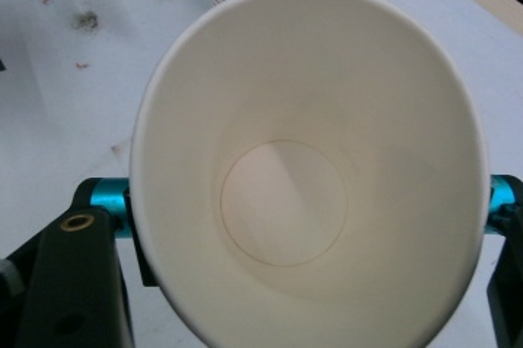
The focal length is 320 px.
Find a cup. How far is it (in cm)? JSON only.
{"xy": [309, 179], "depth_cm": 11.8}
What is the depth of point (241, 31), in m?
0.080
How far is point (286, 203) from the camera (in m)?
0.116
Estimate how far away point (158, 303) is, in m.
0.184
